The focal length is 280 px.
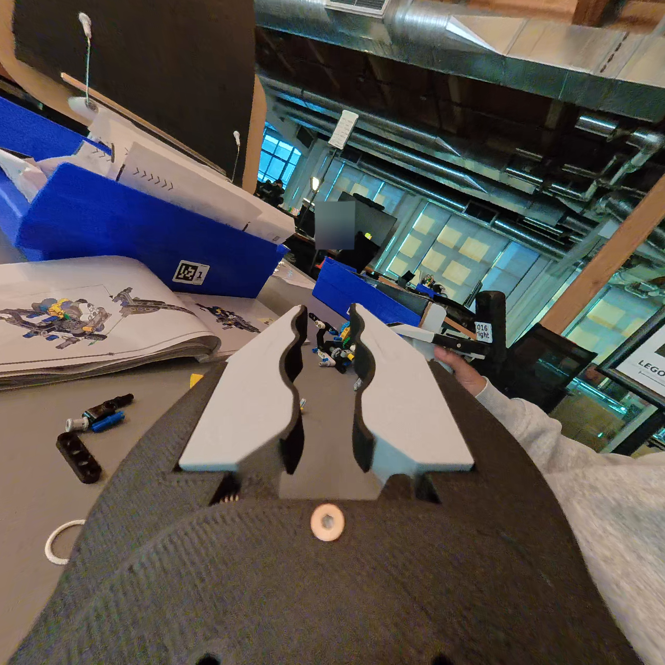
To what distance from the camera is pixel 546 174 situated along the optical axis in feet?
12.731

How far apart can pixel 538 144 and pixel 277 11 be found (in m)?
3.570

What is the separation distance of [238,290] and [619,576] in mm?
487

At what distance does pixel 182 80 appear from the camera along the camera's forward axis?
415 mm

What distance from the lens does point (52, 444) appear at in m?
0.140

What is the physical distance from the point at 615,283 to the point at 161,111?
22.937ft

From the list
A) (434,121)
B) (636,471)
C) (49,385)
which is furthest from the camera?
(434,121)

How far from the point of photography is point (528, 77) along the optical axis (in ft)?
7.149

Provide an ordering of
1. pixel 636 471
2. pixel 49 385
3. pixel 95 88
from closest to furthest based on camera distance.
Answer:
1. pixel 49 385
2. pixel 636 471
3. pixel 95 88

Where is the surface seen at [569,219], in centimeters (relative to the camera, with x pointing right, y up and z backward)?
(363.8, 173.8, -427.5)

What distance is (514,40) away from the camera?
6.824 ft

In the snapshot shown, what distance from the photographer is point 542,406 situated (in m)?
1.977

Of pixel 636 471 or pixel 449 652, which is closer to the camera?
pixel 449 652

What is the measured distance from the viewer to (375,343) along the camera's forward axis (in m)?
0.104

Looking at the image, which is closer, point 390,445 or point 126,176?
point 390,445

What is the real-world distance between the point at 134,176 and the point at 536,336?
8.755 feet

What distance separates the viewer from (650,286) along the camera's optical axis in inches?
185.56

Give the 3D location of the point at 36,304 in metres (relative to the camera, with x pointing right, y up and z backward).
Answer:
(-0.214, 0.020, -0.201)

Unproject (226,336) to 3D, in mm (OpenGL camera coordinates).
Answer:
(-119, -5, -312)

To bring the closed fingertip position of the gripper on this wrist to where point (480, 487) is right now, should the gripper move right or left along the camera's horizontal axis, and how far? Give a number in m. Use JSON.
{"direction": "right", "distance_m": 0.032}

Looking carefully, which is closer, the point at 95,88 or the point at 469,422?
the point at 469,422

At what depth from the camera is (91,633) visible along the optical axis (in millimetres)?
39

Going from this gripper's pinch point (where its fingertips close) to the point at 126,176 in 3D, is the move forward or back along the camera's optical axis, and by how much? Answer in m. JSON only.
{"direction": "forward", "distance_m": 0.094}

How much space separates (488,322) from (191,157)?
534 millimetres

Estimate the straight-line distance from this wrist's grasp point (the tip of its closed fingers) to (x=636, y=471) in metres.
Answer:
0.357

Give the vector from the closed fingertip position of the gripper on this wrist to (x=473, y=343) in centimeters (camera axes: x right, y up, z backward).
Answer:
(20.5, -3.0, -25.1)

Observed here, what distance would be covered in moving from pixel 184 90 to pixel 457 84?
14.798 feet
